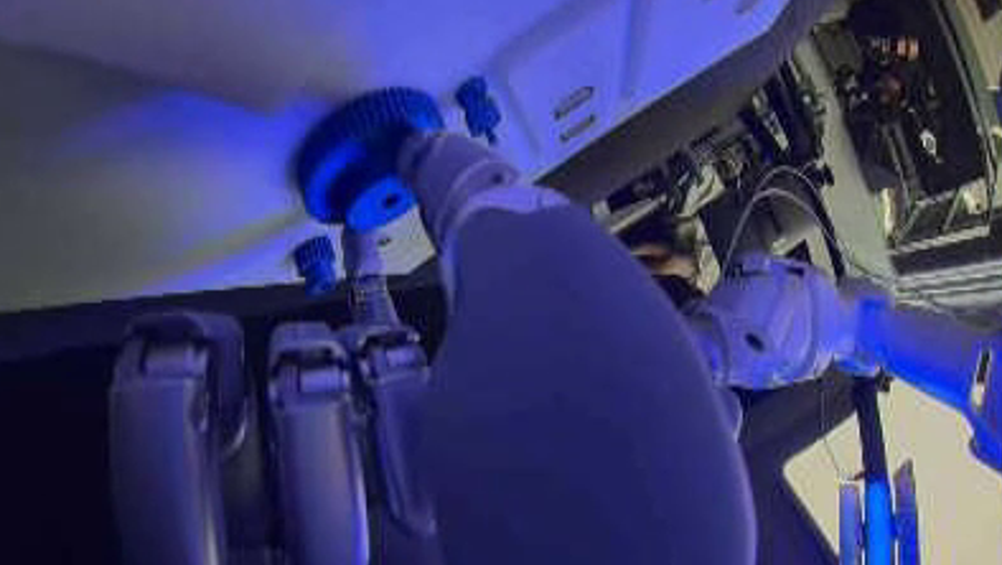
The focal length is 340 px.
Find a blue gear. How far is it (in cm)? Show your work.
Location: (347, 164)
Edges: (338, 221), (391, 89)
Span in pixels = √((391 - 338)² + (221 - 89)²) = 142 px
Physical span ≈ 4.6 cm
Distance from the camera = focal length × physical span / span in pixels = 340 × 4.6 / 142 = 11.0 cm
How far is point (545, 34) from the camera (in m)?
0.11
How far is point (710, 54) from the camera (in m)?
0.18
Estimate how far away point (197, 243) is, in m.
0.12
